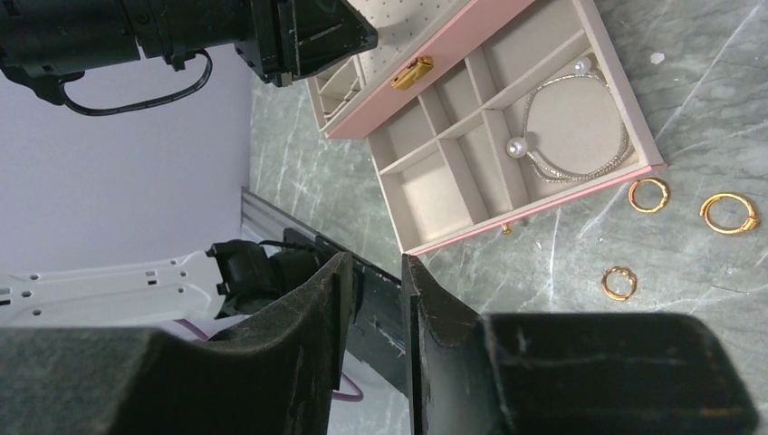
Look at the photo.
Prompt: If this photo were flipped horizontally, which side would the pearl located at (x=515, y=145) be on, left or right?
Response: Left

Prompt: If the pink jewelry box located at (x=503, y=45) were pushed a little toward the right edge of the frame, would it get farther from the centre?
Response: Yes

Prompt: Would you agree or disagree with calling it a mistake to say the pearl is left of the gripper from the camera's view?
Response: Agree

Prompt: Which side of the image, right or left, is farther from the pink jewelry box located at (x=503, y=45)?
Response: Left

